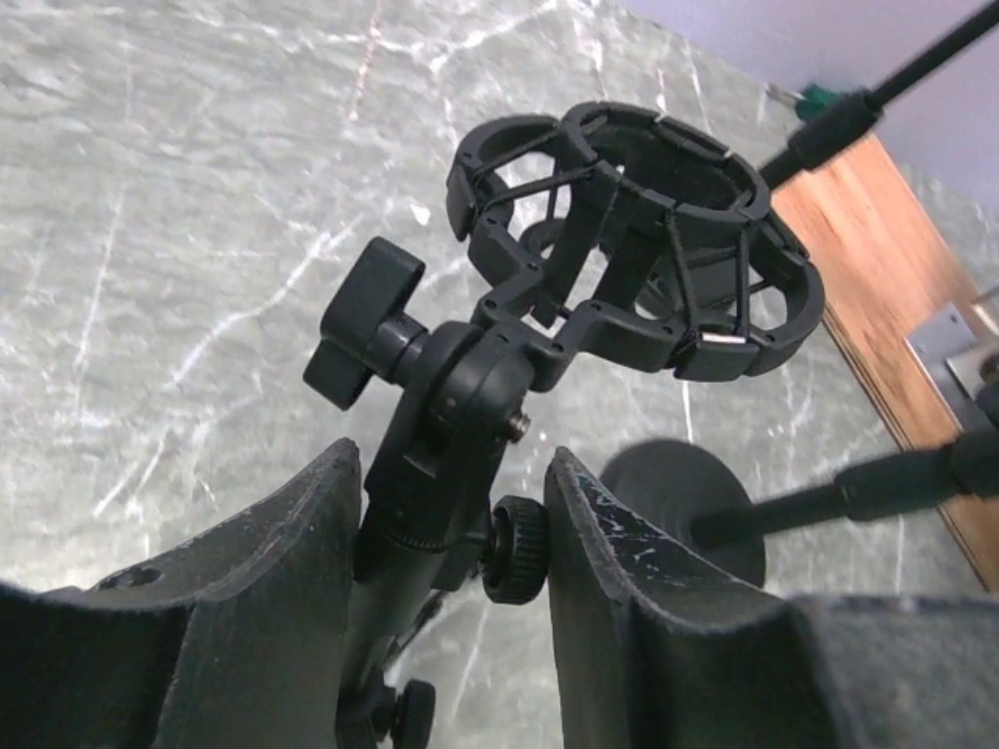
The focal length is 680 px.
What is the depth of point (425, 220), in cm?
36.6
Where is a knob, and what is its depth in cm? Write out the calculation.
Location: (369, 331)
Opposite edges: (326, 397), (415, 258)
Size in pixels = sqrt((415 - 326)^2 + (397 - 258)^2) = 165 px
Physical size: about 3.2 cm
Distance from the camera = focal length * physical size / size in pixels = 680 * 3.2 / 165 = 13.2 cm
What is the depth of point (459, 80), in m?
0.42
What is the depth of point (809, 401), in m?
0.46
